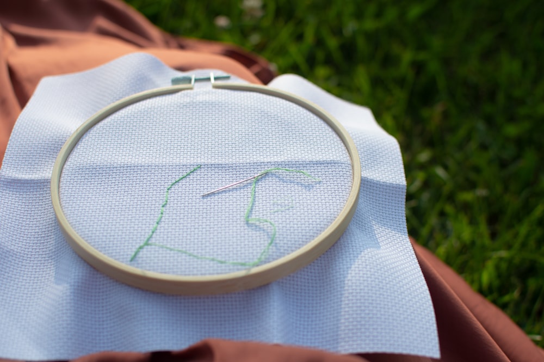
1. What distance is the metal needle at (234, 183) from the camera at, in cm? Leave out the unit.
46.7
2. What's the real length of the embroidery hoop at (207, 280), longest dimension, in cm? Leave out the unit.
16.5
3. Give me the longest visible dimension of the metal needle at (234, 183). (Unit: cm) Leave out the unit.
4.3
